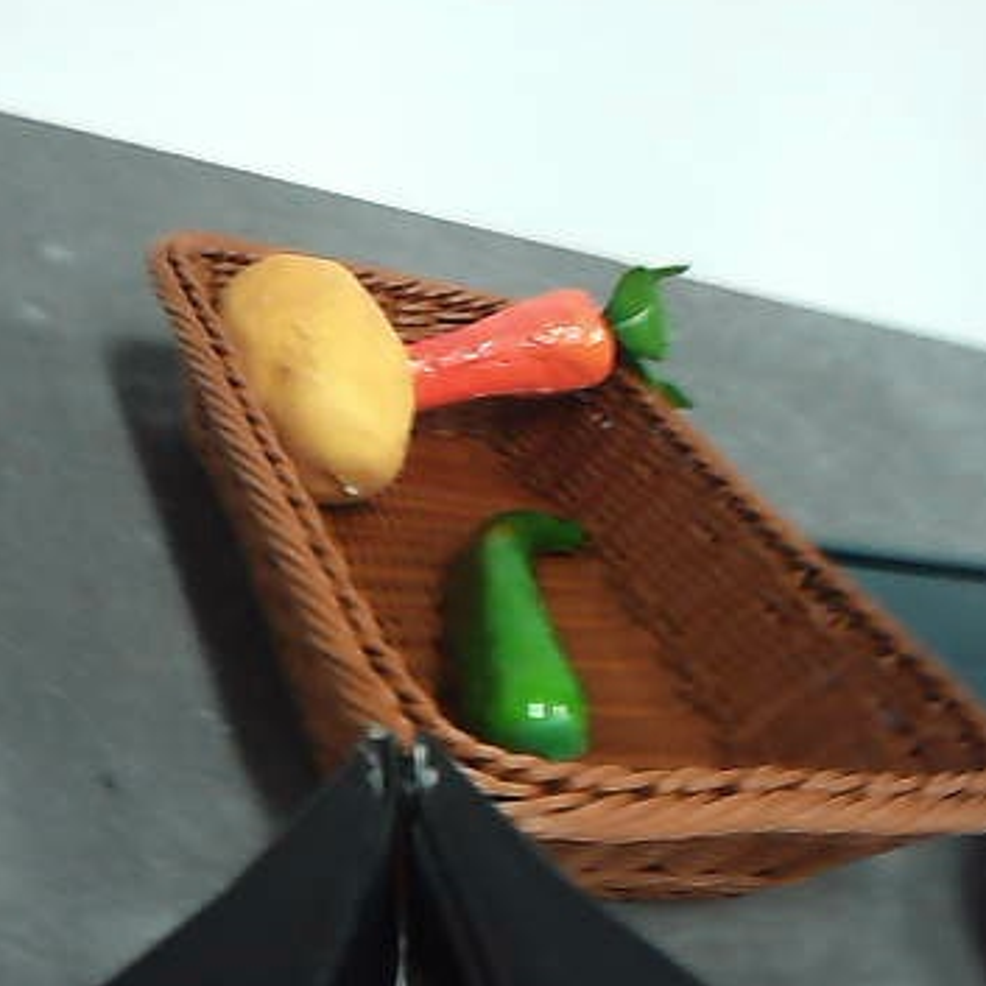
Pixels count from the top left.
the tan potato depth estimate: 15.4 inches
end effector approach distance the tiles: no tiles in this image
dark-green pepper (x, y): <512, 635>
